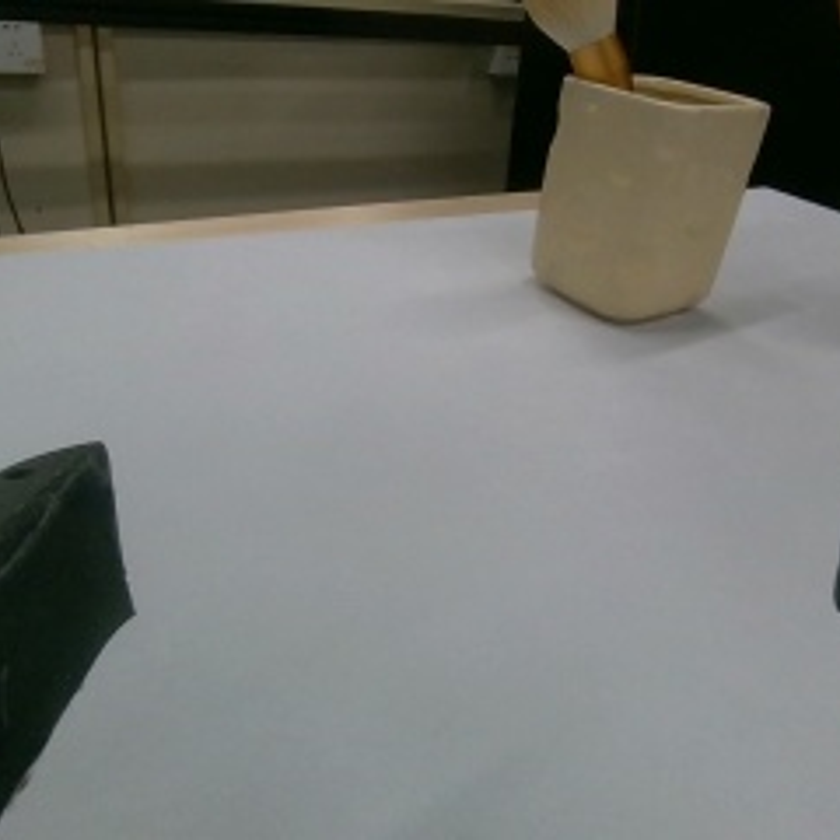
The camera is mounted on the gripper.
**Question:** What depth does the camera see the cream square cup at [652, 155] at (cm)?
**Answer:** 34.6

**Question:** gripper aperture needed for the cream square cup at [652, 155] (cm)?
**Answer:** 9.8

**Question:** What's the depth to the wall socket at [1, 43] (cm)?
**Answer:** 122.7

